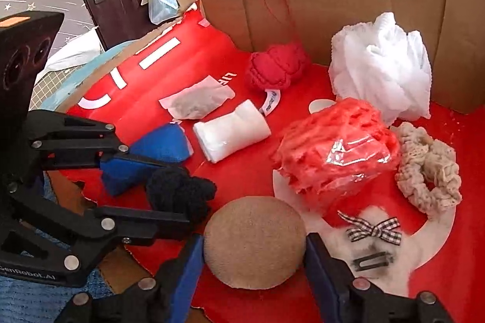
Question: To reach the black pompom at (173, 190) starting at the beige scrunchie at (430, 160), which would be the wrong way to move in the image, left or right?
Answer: right

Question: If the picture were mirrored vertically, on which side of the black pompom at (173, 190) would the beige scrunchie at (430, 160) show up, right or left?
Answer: right

